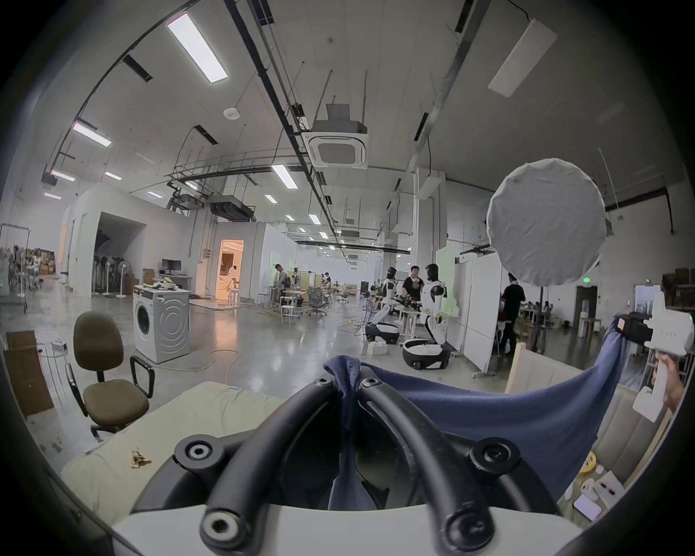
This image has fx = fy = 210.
Tell me the distance from the viewpoint to pixel (x=234, y=253).
1: 6.73 metres 2: 14.45 metres 3: 31.02 metres 4: 3.14 metres
-> 1
Tell me the distance from the viewpoint to pixel (x=429, y=201).
1: 5.96 metres 2: 10.08 metres
-> 1
Tell me the distance from the viewpoint to pixel (x=481, y=293).
1: 2.86 metres 2: 4.78 metres 3: 13.40 metres 4: 8.01 metres
-> 1
Tell me the distance from the viewpoint to pixel (x=512, y=317).
1: 3.15 metres 2: 4.54 metres 3: 2.18 metres 4: 6.55 metres
-> 1
Tell me the distance from the viewpoint to pixel (x=353, y=293).
1: 2.39 metres 2: 4.13 metres 3: 7.16 metres
-> 3
Tell me the distance from the viewpoint to pixel (x=500, y=214).
1: 2.47 metres 2: 1.54 metres 3: 0.95 metres 4: 0.59 metres
-> 3
At what distance from the camera does pixel (x=240, y=125) appear?
1: 4.16 metres 2: 1.92 metres
-> 1
Not the pixel distance, the real one: how far is pixel (x=240, y=125) from pixel (x=429, y=201)?
1: 6.16 metres 2: 3.48 metres
-> 1
